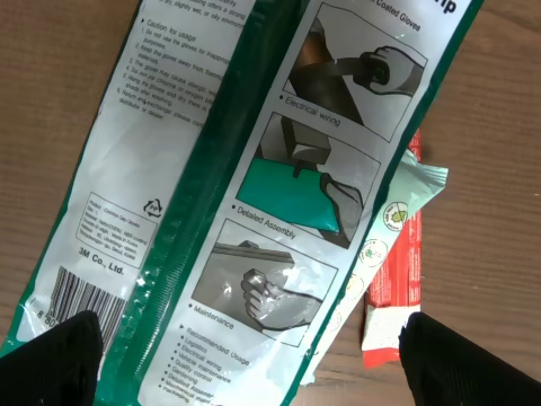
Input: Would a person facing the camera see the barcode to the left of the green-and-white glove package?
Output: no
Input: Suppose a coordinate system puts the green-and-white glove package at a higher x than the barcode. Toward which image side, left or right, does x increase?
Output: right
